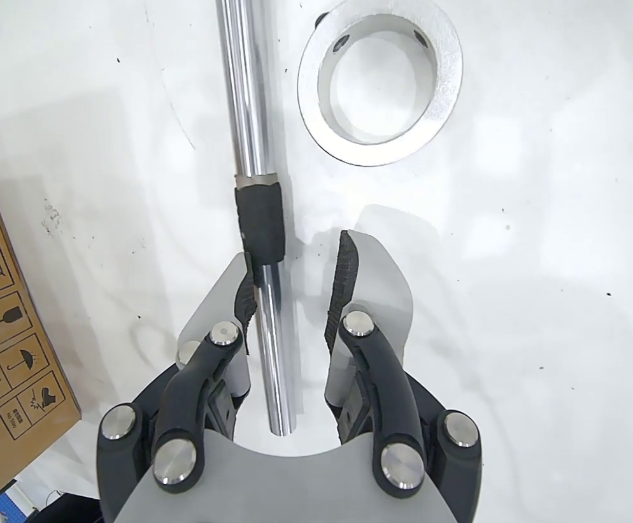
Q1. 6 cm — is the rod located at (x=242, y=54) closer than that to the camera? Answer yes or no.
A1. No

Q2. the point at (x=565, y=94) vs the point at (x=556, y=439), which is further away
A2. The point at (x=556, y=439)

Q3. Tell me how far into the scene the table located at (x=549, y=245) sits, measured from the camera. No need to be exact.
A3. 11 cm

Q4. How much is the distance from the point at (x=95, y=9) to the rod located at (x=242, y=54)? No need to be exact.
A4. 9 cm

